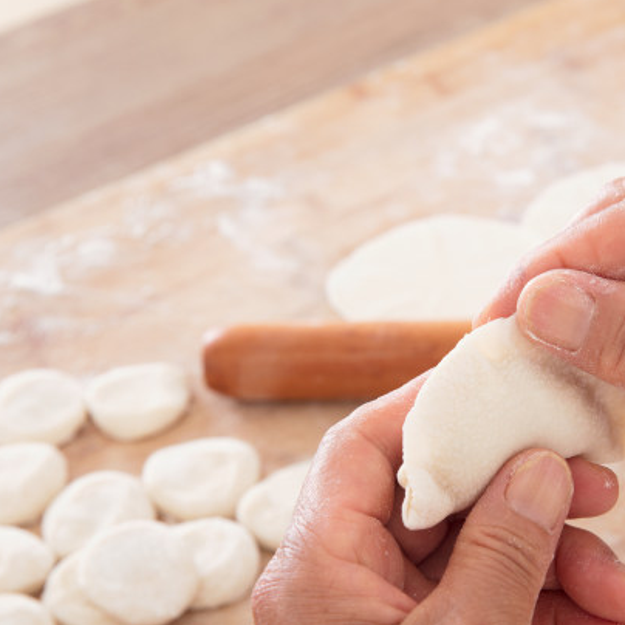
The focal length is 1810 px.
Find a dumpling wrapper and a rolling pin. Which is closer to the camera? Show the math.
Dumpling wrapper: pixel (503, 418), depth ≈ 48.8 cm
Rolling pin: pixel (426, 344), depth ≈ 63.7 cm
Comparison: 48.8 < 63.7
Closer: dumpling wrapper
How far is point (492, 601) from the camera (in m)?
0.446
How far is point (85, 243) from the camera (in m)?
0.729
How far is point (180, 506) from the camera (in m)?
0.621
